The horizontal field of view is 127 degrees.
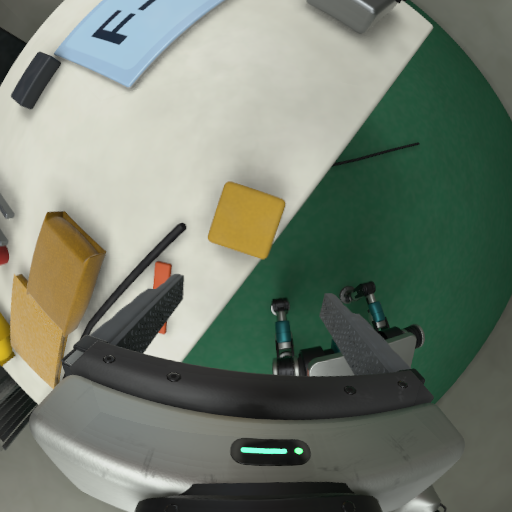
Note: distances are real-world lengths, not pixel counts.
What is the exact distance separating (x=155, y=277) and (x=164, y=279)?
1.7cm

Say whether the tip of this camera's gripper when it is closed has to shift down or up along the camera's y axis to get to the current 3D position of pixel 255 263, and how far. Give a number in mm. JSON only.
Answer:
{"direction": "up", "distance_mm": 25}

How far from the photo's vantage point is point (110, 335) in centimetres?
8.9

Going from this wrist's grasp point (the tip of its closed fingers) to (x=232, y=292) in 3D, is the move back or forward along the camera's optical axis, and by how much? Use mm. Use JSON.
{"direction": "forward", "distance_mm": 188}

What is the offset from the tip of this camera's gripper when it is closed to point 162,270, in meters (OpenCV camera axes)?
(-0.156, -0.013, 0.163)

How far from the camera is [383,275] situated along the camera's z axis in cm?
117.5

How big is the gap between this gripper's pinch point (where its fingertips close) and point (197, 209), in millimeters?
215

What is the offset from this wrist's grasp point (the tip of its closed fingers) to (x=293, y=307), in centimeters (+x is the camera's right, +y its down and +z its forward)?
(20.2, 23.7, 99.0)

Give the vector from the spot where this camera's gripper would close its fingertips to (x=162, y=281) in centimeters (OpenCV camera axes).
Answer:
(-15.9, 0.7, 16.7)

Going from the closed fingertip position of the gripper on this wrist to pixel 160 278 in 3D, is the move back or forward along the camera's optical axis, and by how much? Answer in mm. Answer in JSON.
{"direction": "forward", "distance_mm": 166}

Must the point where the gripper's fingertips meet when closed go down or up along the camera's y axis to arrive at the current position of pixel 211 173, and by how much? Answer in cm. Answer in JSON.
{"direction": "up", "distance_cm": 17.0}

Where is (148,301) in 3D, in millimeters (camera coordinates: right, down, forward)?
(-68, 29, 133)

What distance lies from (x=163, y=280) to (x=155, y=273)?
19 mm

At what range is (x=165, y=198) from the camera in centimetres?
35.7

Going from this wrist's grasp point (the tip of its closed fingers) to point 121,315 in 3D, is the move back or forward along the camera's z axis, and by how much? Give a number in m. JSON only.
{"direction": "back", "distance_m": 0.095}

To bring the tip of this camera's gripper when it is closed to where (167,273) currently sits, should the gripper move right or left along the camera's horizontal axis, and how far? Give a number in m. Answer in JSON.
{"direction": "left", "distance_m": 0.148}

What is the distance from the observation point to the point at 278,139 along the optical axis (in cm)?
34.2

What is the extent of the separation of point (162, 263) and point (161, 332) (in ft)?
0.441

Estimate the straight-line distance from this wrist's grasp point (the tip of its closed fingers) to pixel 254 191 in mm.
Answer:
158

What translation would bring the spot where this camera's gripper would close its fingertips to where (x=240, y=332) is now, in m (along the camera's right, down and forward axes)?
(-0.083, 0.383, 1.012)
